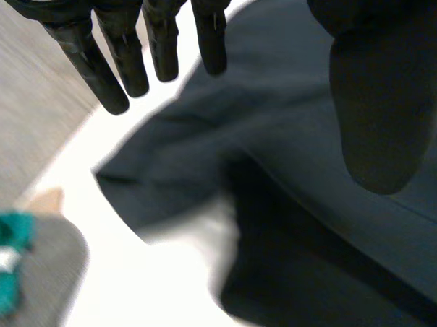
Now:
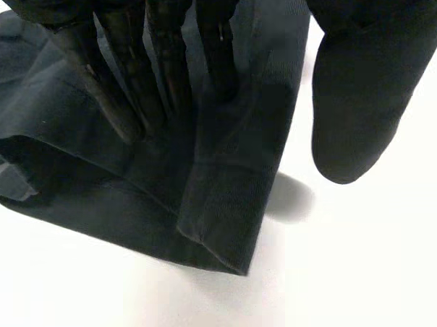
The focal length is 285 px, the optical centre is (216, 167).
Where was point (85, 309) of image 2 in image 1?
out of view
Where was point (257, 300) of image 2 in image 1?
out of view
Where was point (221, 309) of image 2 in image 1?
out of view
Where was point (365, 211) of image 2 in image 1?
out of view
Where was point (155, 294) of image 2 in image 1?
out of view
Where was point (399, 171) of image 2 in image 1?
out of view
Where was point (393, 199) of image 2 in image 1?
out of view
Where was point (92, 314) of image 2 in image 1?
out of view
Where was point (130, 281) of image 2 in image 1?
out of view
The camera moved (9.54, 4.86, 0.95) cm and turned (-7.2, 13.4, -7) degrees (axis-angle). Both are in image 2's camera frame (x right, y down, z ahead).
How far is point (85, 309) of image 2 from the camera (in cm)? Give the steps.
Match in image 1: out of view, so can't triangulate
Depth ≈ 17.8 cm
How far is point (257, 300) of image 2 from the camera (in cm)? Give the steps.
Match in image 1: out of view, so can't triangulate
Depth ≈ 17.3 cm
